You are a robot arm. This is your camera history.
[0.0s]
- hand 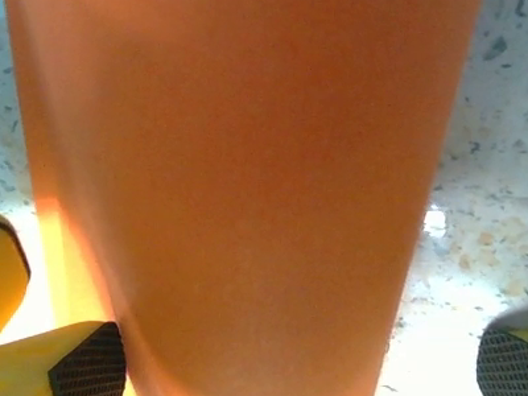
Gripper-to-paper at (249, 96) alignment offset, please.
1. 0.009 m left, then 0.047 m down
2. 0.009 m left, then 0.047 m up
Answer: 2. 0.009 m left, then 0.047 m up
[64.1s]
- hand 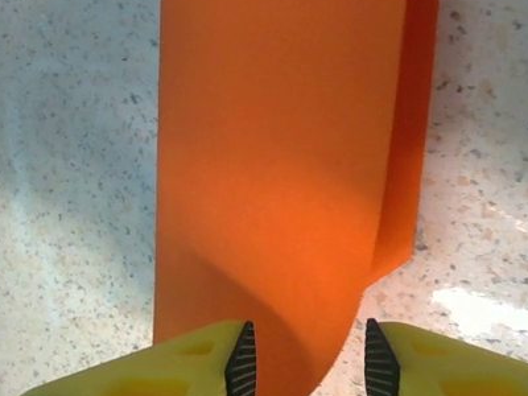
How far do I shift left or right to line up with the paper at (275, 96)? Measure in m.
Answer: 0.010 m left
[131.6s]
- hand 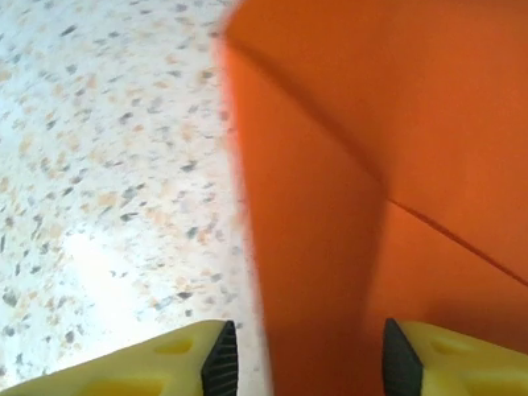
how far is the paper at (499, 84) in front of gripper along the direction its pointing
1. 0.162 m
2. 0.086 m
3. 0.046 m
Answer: 3. 0.046 m
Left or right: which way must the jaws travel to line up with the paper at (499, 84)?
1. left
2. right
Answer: 2. right
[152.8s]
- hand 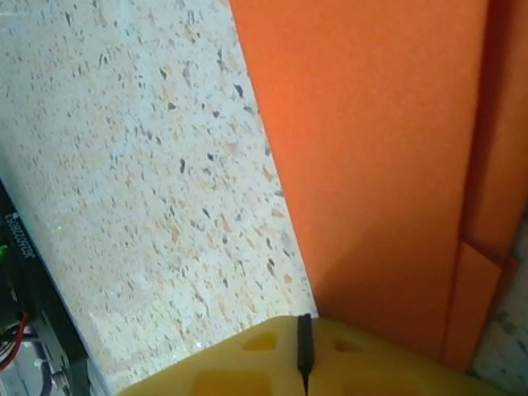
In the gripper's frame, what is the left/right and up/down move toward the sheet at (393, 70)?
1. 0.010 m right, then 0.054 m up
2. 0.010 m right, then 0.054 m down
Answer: 1. 0.010 m right, then 0.054 m up
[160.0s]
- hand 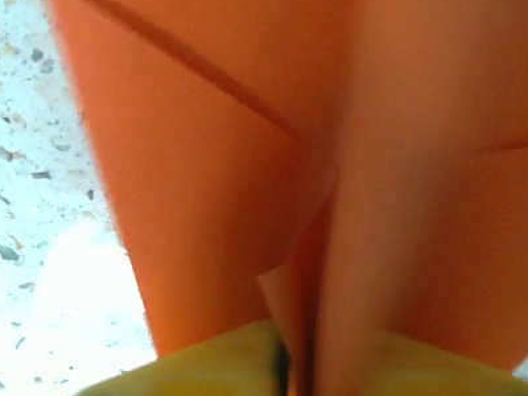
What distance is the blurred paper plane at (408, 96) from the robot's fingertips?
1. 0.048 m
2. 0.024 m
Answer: 1. 0.048 m
